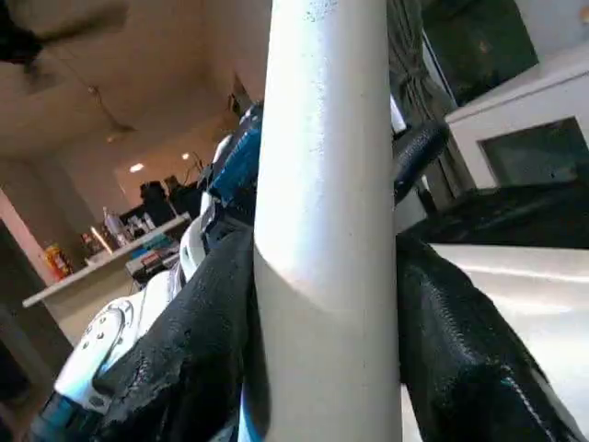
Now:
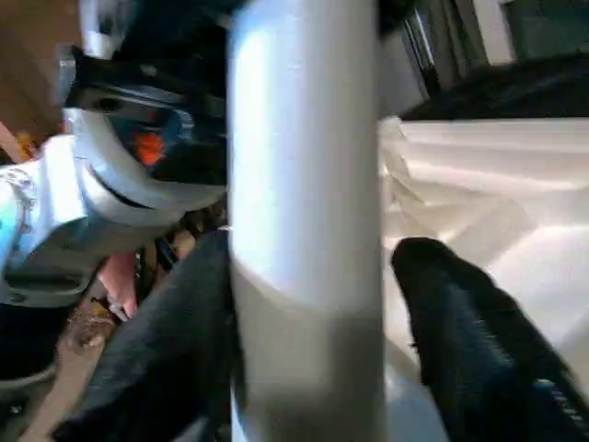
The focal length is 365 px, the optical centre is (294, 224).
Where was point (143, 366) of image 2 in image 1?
on the gripper
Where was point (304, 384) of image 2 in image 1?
out of view
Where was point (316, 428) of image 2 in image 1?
out of view
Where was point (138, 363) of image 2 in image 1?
on the gripper
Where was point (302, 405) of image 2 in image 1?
out of view
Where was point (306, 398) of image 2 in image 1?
out of view
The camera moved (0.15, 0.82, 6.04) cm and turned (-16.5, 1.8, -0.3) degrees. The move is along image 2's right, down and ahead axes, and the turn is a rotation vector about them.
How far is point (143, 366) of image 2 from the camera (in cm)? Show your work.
Match in image 1: it moves with the camera, so can't triangulate
Estimated depth: about 6.0 cm
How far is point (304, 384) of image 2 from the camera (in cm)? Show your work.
Match in image 1: out of view, so can't triangulate
Estimated depth: about 8.1 cm
